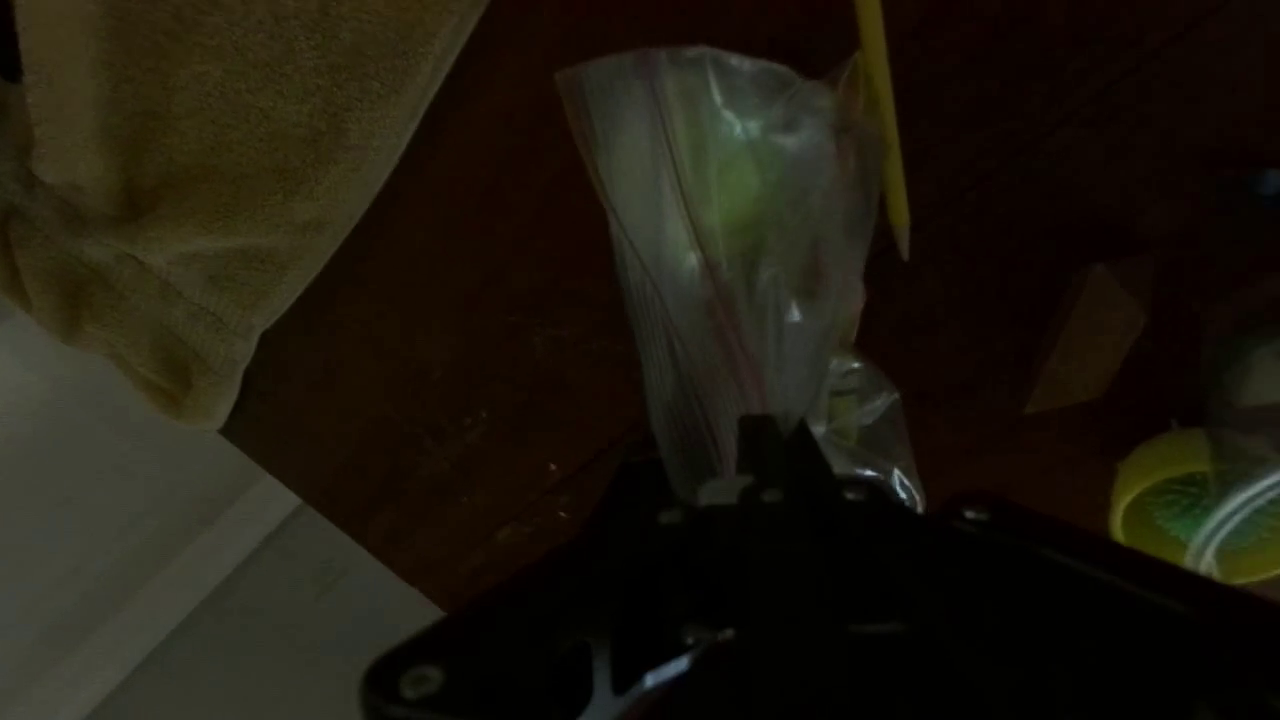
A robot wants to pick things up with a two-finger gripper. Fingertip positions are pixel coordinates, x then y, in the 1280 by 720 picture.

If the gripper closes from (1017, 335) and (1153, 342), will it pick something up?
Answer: Yes

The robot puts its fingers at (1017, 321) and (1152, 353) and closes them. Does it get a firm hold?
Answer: Yes

